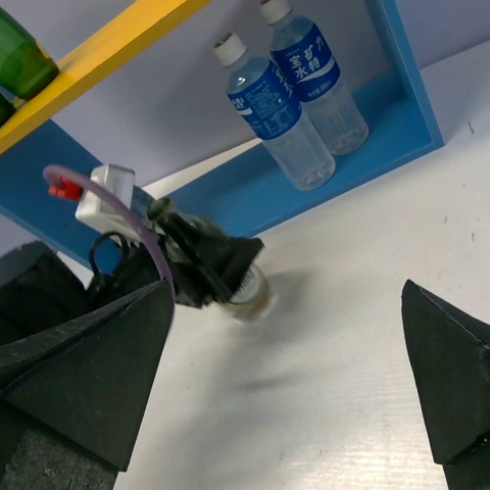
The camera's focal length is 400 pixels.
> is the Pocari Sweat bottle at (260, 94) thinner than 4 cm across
Nope.
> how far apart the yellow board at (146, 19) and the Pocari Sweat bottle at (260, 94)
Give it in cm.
~12.9 cm
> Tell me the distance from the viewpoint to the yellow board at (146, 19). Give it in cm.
It's about 38.8 cm away.
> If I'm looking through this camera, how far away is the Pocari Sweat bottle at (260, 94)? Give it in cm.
42.9 cm.
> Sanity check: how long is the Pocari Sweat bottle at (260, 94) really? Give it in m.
Estimated 0.208 m.
